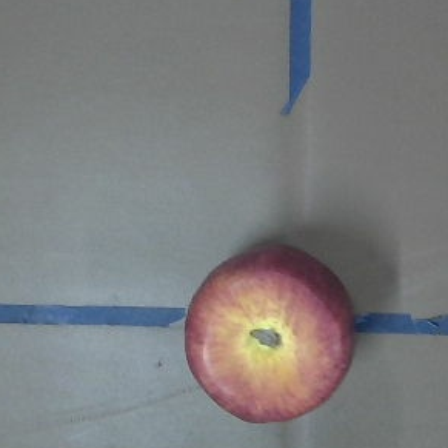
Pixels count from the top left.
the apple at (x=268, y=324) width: 69 mm
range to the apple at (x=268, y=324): 287 mm
